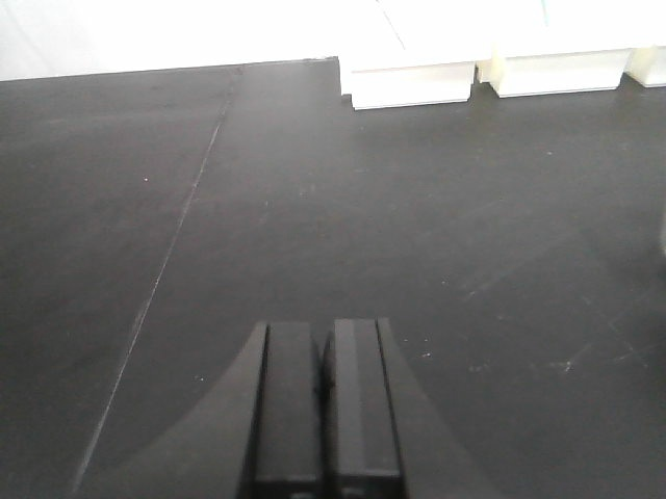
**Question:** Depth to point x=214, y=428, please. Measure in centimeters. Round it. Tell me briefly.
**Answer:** Looking through the camera, point x=214, y=428 is about 8 cm away.

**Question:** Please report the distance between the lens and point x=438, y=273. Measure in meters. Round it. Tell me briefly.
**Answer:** From where the picture was taken, point x=438, y=273 is about 0.34 m away.

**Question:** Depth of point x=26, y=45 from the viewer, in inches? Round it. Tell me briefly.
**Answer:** In this image, the depth of point x=26, y=45 is roughly 29 in.

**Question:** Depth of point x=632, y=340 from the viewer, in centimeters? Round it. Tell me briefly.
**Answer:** From where the picture was taken, point x=632, y=340 is about 29 cm away.

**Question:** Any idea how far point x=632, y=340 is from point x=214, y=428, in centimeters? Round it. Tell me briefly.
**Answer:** Straight-line distance, point x=632, y=340 to point x=214, y=428: 28 cm.

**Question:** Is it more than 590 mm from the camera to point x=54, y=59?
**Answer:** Yes

